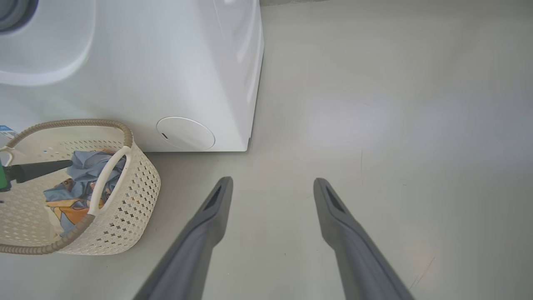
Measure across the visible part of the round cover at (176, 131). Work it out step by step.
True size ≈ 10.2 cm
Edges: (157, 124), (213, 145)
Size in the image = √((213 - 157)² + (145 - 124)²) = 60 px
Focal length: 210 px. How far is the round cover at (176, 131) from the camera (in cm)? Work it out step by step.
Depth = focal length · true size / size in the image = 210 · 10.2 / 60 = 35.7 cm
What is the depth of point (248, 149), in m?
0.435
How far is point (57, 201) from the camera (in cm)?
32.8
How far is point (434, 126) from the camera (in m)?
0.410
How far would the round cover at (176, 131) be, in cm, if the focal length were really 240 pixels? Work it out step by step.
Depth = focal length · true size / size in the image = 240 · 10.2 / 60 = 40.8 cm
